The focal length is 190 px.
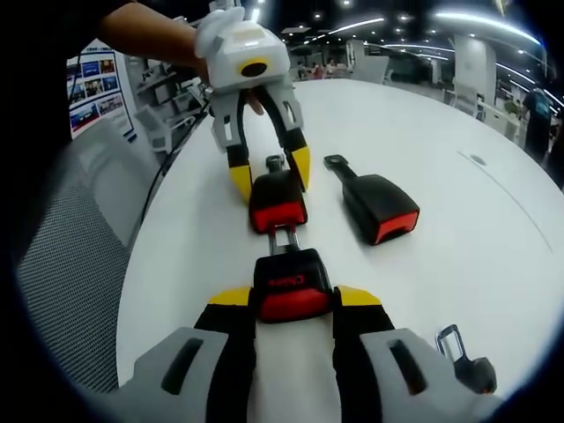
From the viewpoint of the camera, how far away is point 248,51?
0.321ft

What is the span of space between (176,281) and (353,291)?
0.494 feet

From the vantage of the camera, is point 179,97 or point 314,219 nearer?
point 314,219

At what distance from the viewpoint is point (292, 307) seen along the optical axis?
0.10 m

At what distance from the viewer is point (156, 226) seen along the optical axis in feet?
0.68

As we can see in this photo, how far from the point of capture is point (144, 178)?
1.48 meters

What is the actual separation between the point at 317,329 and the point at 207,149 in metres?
0.42

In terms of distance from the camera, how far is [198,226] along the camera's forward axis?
0.643ft

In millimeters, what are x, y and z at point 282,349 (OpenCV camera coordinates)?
(-4, 90, 95)

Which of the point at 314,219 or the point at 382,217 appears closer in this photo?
the point at 382,217

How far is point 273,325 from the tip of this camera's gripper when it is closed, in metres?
0.03

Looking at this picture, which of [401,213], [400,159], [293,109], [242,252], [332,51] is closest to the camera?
[401,213]

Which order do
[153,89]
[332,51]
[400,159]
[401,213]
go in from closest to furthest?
[401,213] → [400,159] → [153,89] → [332,51]

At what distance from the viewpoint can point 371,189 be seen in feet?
0.52

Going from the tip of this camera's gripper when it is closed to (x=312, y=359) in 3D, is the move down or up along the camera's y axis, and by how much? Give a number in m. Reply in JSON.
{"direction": "down", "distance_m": 0.032}

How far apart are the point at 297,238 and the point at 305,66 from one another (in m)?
6.44

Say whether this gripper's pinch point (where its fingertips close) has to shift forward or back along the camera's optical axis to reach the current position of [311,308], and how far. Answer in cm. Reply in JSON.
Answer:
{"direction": "back", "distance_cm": 2.6}

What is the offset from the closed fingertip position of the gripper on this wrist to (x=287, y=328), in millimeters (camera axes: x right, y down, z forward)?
(-4, 18, -19)

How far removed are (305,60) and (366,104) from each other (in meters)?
6.03

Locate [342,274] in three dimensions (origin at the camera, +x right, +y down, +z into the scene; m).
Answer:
(0.041, 0.050, 0.132)

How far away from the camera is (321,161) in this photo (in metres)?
0.26

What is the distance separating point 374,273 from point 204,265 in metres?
0.14

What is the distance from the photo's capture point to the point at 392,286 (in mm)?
115

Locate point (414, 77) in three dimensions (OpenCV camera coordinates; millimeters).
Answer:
(3619, -3746, 3384)

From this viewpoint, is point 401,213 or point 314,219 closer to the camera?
point 401,213

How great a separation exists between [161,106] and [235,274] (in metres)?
2.57

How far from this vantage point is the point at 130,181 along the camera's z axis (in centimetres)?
130.0
